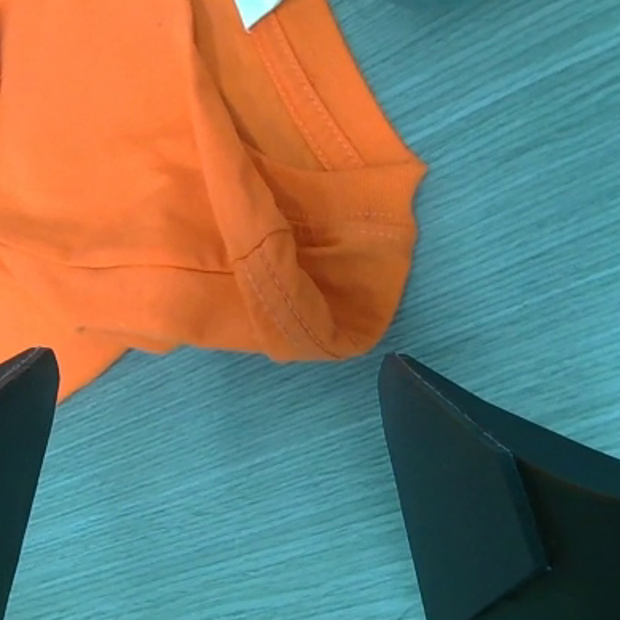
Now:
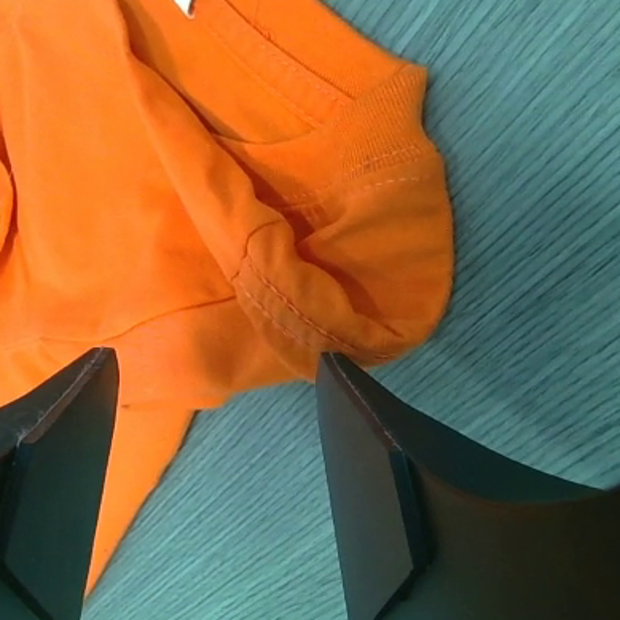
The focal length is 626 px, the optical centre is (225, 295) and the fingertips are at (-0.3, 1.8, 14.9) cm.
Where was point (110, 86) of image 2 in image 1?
[156, 54]
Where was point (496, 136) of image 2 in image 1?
[453, 231]
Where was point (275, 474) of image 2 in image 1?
[184, 420]
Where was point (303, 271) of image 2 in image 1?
[302, 276]
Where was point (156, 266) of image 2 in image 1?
[151, 223]
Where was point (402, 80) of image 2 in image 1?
[410, 167]
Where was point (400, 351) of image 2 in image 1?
[346, 356]
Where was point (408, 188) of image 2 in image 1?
[390, 244]
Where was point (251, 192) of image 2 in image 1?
[272, 199]
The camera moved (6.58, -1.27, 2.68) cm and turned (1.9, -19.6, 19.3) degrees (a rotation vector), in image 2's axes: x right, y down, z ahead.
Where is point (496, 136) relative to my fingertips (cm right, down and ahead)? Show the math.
Same point in image 1: (453, 231)
Lens distortion: small
Without the rotation = (453, 231) rotated by (-1.9, 19.6, -19.3) degrees = (695, 114)
Disparity in x = 695 - 496 = 199 px
Pixels from centre = 695 - 225 = 470 px
Depth = (focal length * move right - pixels from centre * move ahead) / disparity = (626 * 6.58 - 470 * 2.68) / 199 = (4119.08 - 1259.6) / 199 = 2859.48 / 199 = 14.4 cm
Right of the camera = (x - centre x) * depth / focal length = (496 - 225) * 14.4 / 626 = 6.2 cm
Down from the camera = (y - centre y) * depth / focal length = (136 - 295) * 14.4 / 626 = -3.7 cm
From the fingertips = (right, down, depth) - fingertips = (6.2, -3.7, 14.4) - (-0.3, 1.8, 14.9) = (6.5, -5.5, -0.5) cm
Between the fingers? no
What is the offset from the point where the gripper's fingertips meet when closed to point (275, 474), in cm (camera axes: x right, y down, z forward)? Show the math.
Same point in image 1: (184, 420)
Lens distortion: small
Without the rotation = (184, 420) rotated by (-1.9, 19.6, -19.3) degrees = (450, 418)
Disparity in x = 450 - 275 = 175 px
Pixels from centre = 450 - 225 = 225 px
Depth = (focal length * move right - pixels from centre * move ahead) / disparity = (626 * 6.58 - 225 * 2.68) / 175 = (4119.08 - 603) / 175 = 3516.08 / 175 = 20.1 cm
Right of the camera = (x - centre x) * depth / focal length = (275 - 225) * 20.1 / 626 = 1.6 cm
Down from the camera = (y - centre y) * depth / focal length = (474 - 295) * 20.1 / 626 = 5.7 cm
From the fingertips = (right, down, depth) - fingertips = (1.6, 5.7, 20.1) - (-0.3, 1.8, 14.9) = (1.9, 3.9, 5.2) cm
Between the fingers? no
